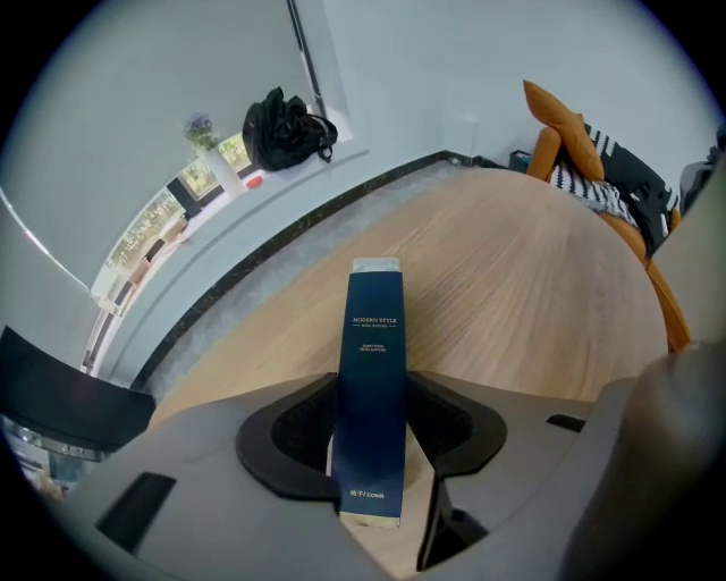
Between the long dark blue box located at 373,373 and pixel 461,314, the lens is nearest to the long dark blue box located at 373,373.
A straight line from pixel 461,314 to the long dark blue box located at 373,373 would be 9 cm long.
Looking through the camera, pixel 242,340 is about 16 cm away.
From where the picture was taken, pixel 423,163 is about 117 cm away.
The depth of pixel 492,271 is 15 cm.
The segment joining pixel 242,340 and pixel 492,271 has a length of 27 cm.
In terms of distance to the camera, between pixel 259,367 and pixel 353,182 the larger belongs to pixel 353,182.
